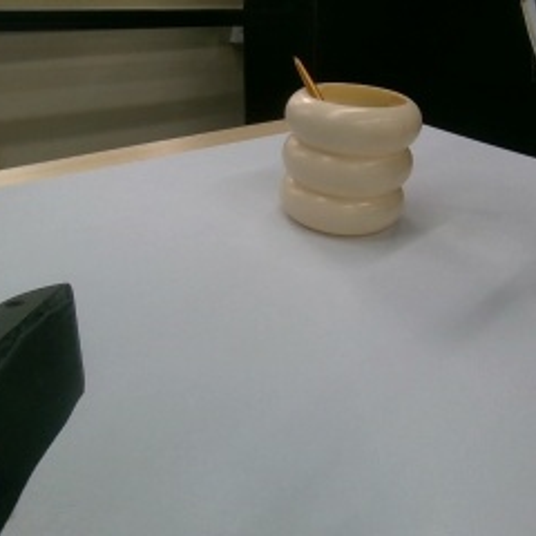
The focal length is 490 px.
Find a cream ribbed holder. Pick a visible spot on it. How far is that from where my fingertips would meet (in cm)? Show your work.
Where the fingertips would meet: at (307, 296), depth ≈ 11.2 cm
Cream ribbed holder: at (353, 128), depth ≈ 32.7 cm
Ahead = object depth − fingertip depth = 32.7 − 11.2 = 21.5 cm
Right of the fingertips ≈ 5.2 cm
Down from the fingertips ≈ -10.1 cm
Total distance = √(ahead² + right² + down²) = √(21.5² + 5.2² + (-10.1)²) = 24.3 cm
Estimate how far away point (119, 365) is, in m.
0.244
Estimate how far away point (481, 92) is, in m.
1.012
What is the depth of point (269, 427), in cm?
21.6
